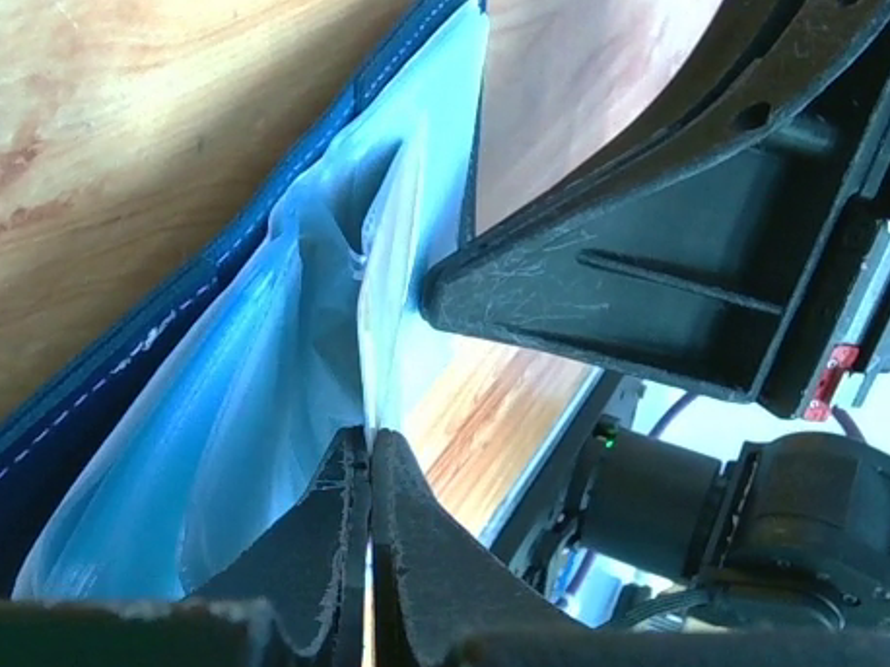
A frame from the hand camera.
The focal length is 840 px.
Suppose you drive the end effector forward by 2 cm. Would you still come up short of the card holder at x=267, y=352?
no

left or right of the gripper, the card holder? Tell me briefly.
Left, as far as I can tell.

